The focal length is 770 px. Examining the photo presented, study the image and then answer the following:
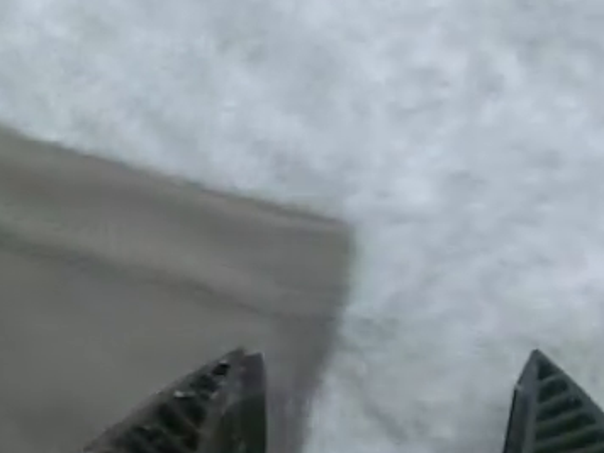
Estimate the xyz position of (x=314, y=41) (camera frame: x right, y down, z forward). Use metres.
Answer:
(0.002, -0.032, 0.136)

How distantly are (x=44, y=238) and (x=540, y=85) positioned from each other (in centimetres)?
9.3

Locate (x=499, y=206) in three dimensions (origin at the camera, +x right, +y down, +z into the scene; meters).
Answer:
(0.036, -0.004, 0.140)

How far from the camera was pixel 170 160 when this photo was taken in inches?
5.47

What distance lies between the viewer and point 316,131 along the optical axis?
0.454 ft

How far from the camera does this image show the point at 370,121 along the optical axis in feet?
0.452

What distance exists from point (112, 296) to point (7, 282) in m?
0.019

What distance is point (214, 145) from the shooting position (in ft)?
0.455

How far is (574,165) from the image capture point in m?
0.139

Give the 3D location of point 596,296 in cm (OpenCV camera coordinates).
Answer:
(5.5, 1.3, 14.3)

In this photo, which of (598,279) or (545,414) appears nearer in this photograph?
(545,414)

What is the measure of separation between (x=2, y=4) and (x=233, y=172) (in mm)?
48

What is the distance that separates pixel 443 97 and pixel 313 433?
0.068 m

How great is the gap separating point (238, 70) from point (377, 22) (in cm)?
2.5

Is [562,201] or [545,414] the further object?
[562,201]

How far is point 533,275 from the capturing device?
142 mm

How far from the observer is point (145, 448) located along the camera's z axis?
10.5 centimetres

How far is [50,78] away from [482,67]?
0.075 m

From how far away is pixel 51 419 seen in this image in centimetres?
14.8

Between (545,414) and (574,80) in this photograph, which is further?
(574,80)

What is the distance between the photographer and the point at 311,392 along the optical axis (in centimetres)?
14.6
